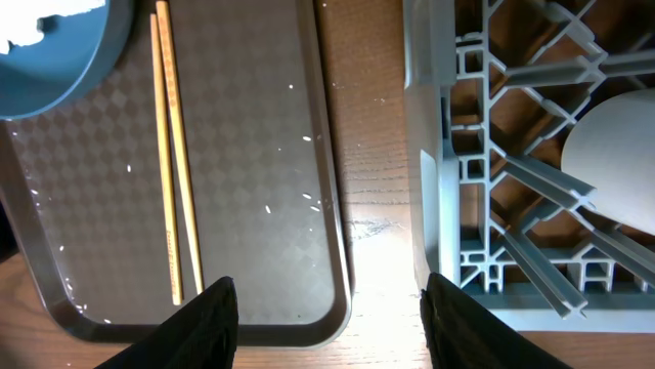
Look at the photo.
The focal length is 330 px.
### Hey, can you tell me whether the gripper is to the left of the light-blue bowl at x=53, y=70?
no

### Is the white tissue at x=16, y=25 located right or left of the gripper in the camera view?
left

